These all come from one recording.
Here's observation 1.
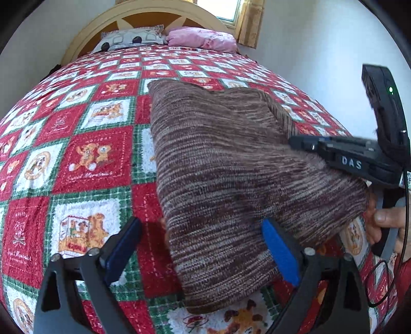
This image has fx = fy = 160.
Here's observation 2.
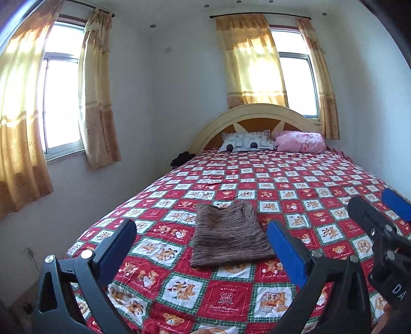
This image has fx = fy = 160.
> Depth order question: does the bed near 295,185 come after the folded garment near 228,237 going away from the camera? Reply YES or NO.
YES.
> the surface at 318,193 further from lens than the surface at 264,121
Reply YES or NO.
NO.
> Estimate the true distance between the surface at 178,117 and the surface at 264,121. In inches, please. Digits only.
45.3
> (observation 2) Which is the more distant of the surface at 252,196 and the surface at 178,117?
surface at 178,117
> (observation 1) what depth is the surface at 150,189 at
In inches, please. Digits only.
5.2
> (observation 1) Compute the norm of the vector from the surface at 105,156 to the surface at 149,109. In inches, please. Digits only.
4.3
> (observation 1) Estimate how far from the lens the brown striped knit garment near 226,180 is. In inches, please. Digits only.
4.3
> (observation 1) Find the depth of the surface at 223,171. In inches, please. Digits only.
4.4
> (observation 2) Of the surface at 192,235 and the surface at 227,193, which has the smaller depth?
surface at 192,235
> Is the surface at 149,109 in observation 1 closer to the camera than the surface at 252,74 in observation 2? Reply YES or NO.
YES.
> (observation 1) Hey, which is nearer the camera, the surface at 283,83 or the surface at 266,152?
surface at 266,152
